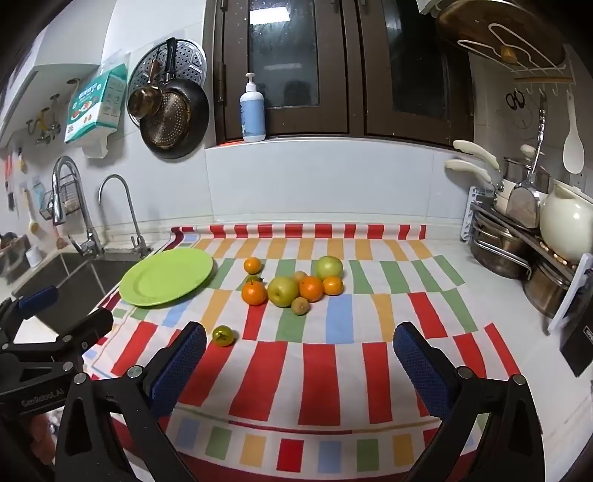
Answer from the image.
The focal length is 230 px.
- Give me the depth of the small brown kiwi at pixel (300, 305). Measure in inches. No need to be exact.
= 13
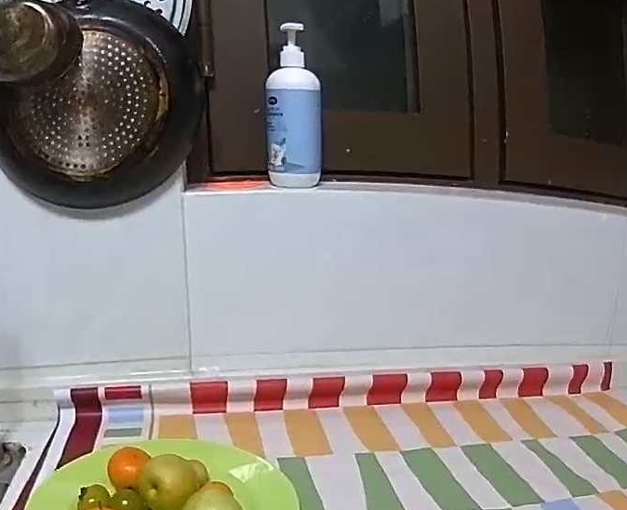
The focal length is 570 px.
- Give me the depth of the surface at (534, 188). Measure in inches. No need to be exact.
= 30
